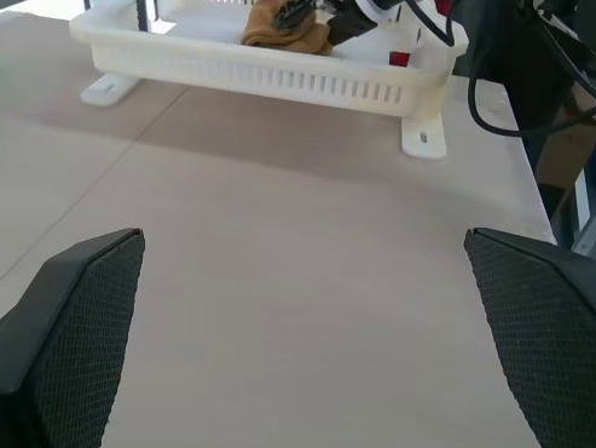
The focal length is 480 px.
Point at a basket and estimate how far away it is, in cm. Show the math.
Pixel: (273, 81)
Edge pixels: (70, 22), (446, 83)
Size in pixels = √((446 - 70)² + (83 - 22)²) = 381 px
Actual size ≈ 34.6 cm
Depth = focal length × actual size / size in pixels = 480 × 34.6 / 381 = 43.6 cm
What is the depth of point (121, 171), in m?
0.43
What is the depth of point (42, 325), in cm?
6.4
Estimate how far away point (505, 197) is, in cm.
41.6
